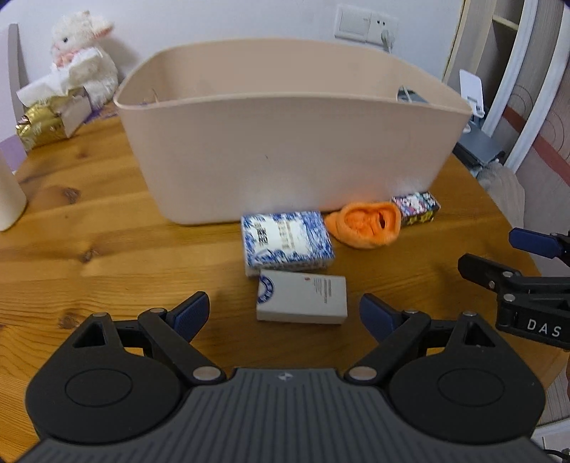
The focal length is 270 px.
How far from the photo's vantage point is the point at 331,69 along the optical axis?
29.9cm

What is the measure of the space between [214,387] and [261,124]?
132 millimetres

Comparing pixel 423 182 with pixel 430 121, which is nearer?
pixel 430 121

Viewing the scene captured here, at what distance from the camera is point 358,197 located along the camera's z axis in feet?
0.714

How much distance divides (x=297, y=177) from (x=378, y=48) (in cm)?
61.4

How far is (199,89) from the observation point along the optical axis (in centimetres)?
28.3

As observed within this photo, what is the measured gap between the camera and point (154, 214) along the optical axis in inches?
8.87

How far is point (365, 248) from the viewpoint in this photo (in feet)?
0.714

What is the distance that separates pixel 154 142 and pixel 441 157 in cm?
22.7

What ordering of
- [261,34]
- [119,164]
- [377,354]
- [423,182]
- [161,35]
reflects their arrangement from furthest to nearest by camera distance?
[261,34], [161,35], [119,164], [423,182], [377,354]

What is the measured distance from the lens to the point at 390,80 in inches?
11.37

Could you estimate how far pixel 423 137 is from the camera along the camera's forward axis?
17.4 cm

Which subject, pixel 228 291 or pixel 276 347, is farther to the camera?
pixel 228 291

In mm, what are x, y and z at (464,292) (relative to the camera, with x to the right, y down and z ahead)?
(160, 54, 195)

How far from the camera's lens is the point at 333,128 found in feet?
0.503

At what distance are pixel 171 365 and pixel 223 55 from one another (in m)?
0.318

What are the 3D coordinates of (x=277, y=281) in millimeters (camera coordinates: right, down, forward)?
(-5, 32, 177)

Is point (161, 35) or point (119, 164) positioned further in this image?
point (161, 35)

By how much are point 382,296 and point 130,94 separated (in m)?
0.249

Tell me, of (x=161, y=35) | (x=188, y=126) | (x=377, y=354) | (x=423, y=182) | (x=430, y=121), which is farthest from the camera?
(x=161, y=35)

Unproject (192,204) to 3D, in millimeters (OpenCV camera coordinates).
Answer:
(-69, -21, 190)

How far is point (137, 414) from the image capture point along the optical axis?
41mm

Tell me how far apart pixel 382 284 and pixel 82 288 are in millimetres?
246
